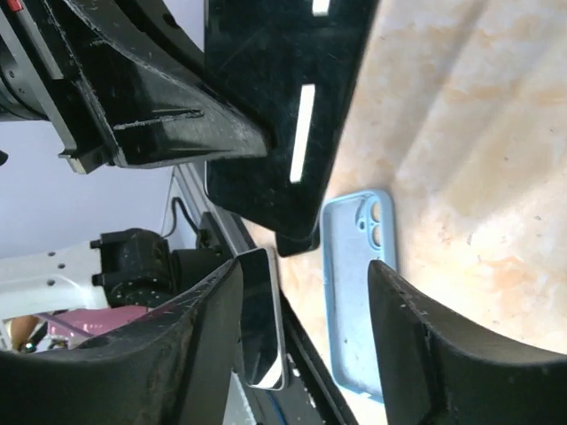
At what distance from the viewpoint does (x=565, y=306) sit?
0.548ft

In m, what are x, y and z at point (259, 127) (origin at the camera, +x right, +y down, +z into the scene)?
(-0.011, -0.039, 0.179)

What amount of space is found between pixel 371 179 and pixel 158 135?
0.155 m

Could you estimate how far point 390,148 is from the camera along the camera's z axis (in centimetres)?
26.9

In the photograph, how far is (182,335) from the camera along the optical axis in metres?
0.082

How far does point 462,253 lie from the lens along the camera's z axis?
0.216 meters

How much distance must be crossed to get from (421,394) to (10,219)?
79.2 cm

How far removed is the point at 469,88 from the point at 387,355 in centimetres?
17.5

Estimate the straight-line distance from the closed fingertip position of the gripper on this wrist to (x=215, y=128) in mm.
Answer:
82

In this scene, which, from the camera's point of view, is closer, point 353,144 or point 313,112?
point 313,112

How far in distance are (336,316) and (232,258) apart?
213 mm

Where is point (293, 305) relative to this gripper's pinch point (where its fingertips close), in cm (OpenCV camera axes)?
(0.2, 7.1, 23.3)

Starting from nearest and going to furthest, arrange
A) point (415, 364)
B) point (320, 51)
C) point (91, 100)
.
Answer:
point (415, 364) → point (320, 51) → point (91, 100)

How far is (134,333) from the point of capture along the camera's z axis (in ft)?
0.272

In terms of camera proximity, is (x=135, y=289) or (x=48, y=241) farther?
(x=48, y=241)

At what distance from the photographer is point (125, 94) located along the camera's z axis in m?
0.193

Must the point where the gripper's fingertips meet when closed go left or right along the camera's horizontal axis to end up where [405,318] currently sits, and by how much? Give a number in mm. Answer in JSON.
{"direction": "right", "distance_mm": 20}

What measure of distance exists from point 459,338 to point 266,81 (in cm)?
13.5

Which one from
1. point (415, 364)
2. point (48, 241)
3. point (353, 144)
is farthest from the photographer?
point (48, 241)

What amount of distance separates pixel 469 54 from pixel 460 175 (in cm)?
7.0

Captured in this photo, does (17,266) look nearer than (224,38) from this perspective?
No

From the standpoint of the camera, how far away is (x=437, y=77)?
234 mm

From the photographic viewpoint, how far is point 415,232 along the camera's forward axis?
0.247 meters

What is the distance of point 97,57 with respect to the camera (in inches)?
7.19

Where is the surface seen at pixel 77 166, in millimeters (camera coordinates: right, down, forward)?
(-103, -23, 200)

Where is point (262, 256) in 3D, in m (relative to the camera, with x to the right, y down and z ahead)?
(-0.021, 0.047, 0.417)

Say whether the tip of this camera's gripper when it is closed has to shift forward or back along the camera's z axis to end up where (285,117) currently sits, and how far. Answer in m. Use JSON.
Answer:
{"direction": "forward", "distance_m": 0.026}
